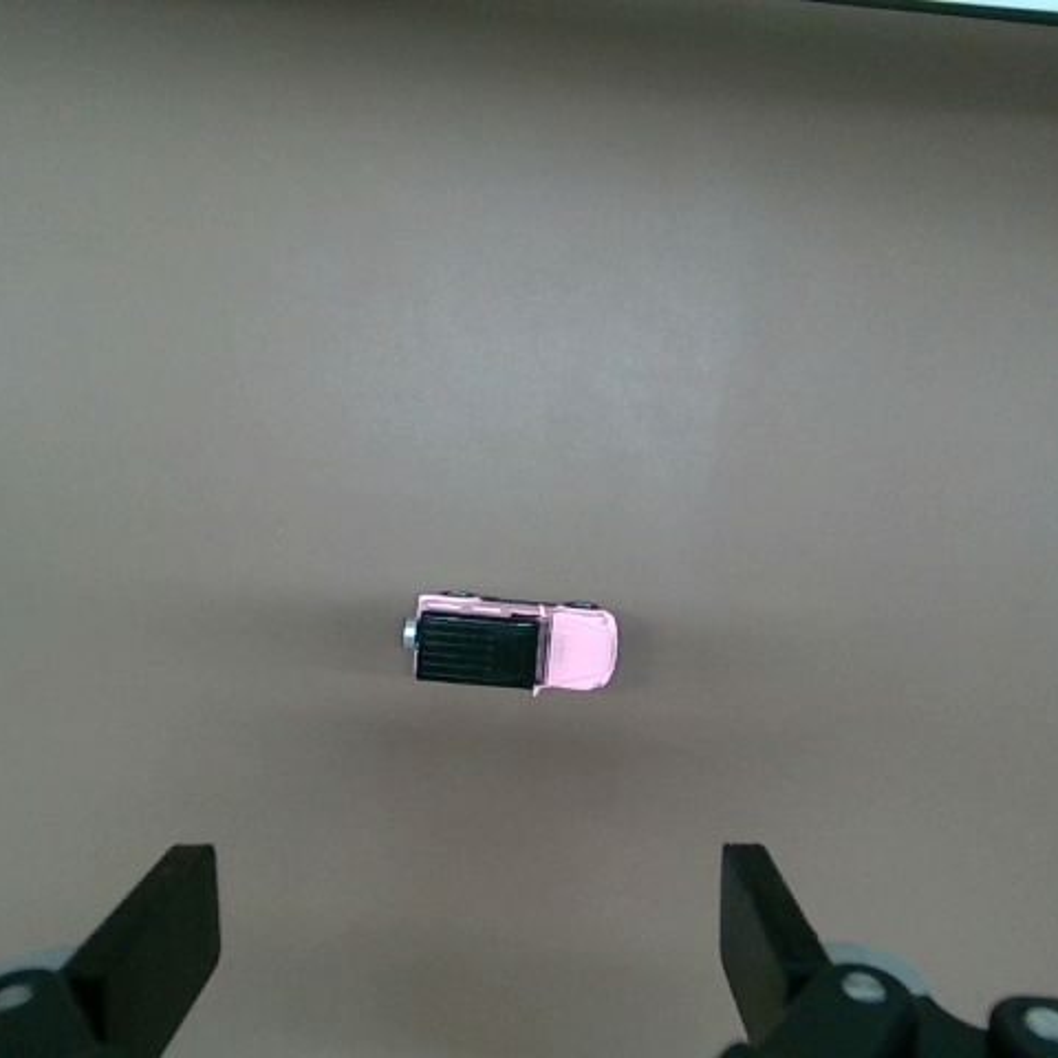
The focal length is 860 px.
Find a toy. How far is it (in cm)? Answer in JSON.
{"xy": [486, 640], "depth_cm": 50.3}
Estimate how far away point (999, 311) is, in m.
0.535
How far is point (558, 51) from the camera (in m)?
0.522
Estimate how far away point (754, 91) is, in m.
0.524
